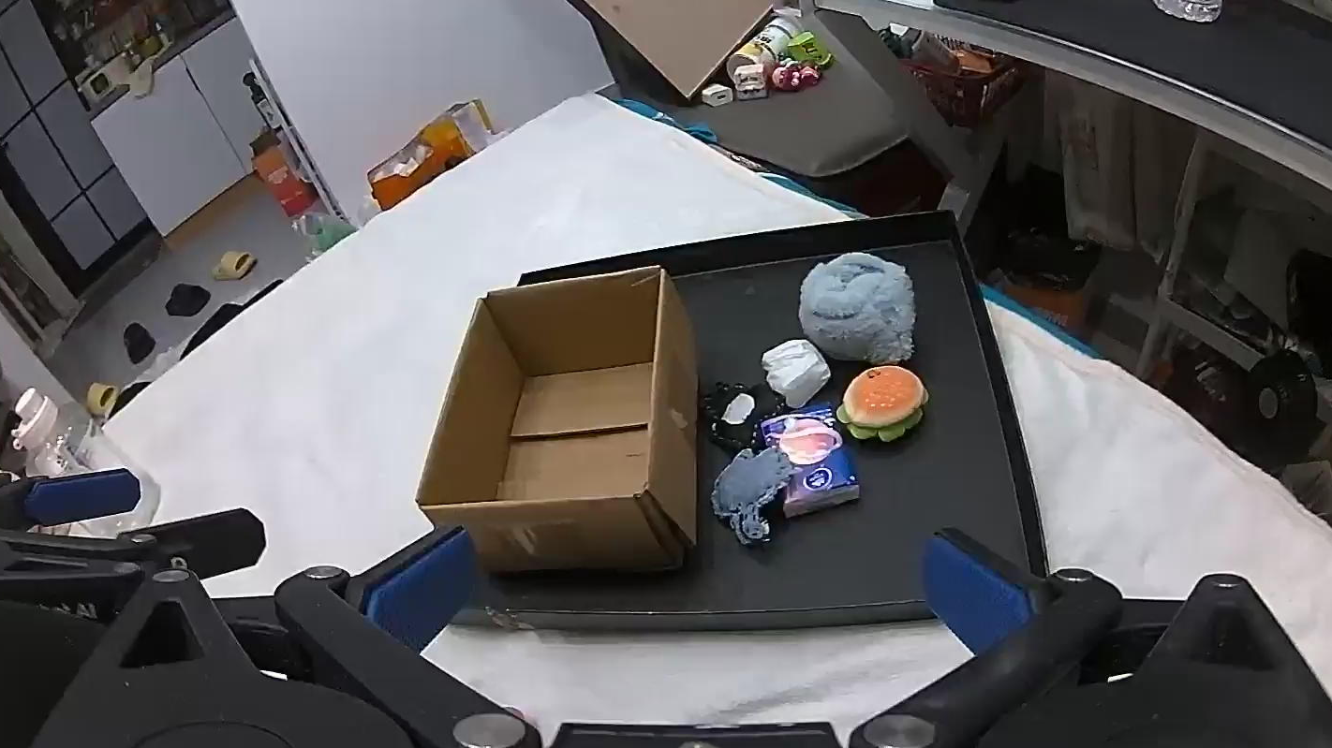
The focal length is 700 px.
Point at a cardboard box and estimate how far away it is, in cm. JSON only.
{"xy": [566, 462], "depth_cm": 52.8}
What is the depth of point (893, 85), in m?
0.696
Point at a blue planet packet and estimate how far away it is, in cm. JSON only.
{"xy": [806, 436], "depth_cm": 47.5}
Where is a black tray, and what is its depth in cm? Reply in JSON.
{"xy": [847, 563], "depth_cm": 42.8}
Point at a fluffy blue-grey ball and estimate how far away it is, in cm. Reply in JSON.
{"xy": [857, 314], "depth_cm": 48.9}
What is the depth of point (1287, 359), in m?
0.570
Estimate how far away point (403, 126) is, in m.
1.689
